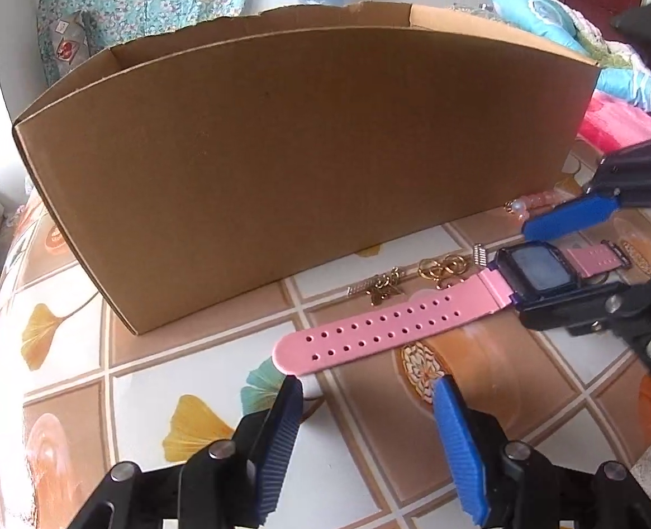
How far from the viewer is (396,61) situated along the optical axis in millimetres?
102

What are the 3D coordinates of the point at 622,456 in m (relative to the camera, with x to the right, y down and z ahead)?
(0.123, 0.078, 0.086)

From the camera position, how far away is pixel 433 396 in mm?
118

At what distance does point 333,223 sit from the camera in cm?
15.0

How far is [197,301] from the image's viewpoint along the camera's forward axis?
0.480 feet

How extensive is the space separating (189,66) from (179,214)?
0.052 m

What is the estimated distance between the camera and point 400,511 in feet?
0.292

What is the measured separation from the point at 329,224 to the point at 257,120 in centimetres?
6.1

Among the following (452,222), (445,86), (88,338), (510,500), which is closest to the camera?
(510,500)

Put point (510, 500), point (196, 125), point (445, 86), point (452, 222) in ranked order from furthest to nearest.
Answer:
point (452, 222) → point (445, 86) → point (196, 125) → point (510, 500)

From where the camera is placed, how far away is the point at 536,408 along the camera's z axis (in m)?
0.109

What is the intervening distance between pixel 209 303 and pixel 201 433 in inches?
2.33

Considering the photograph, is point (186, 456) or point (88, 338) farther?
point (88, 338)

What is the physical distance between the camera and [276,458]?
7.9 cm

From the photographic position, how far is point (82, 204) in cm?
9.1

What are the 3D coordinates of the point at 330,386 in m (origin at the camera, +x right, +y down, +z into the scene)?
(0.001, 0.046, 0.124)

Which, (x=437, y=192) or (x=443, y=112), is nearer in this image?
(x=443, y=112)

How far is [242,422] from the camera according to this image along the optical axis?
88 millimetres

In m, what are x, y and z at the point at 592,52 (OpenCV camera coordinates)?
(0.661, -0.593, 0.566)

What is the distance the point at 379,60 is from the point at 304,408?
0.125 m

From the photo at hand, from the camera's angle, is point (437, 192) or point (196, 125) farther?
point (437, 192)

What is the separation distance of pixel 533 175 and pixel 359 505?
0.209 m

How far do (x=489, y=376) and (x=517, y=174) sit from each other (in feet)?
0.418
